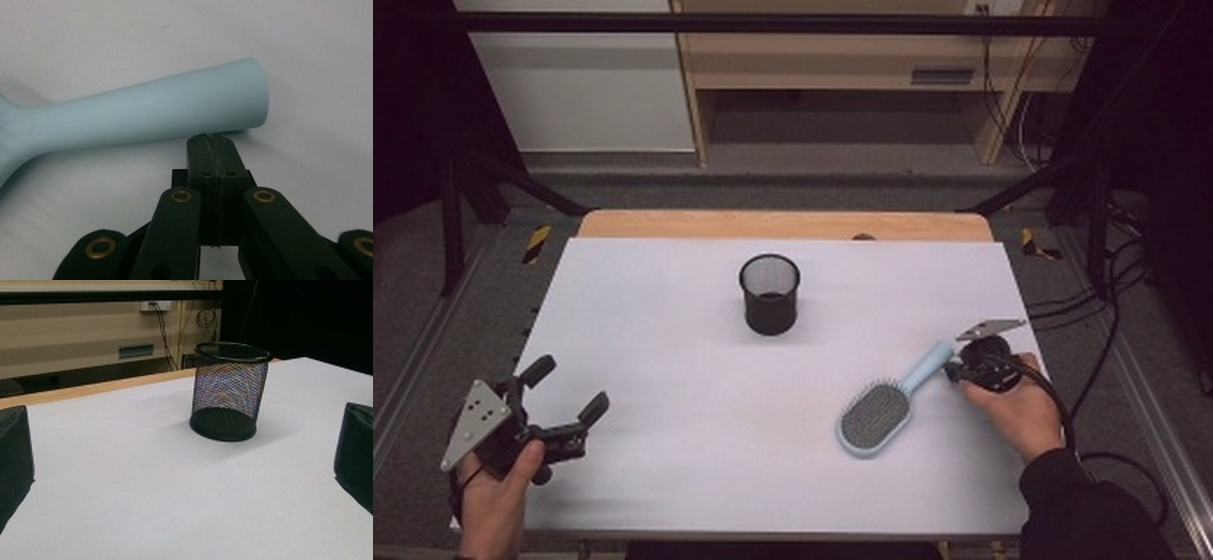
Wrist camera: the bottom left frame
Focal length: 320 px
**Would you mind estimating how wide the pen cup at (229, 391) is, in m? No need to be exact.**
0.08 m.

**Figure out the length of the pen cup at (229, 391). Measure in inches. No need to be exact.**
5 in.

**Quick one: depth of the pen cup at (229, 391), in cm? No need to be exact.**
35 cm.

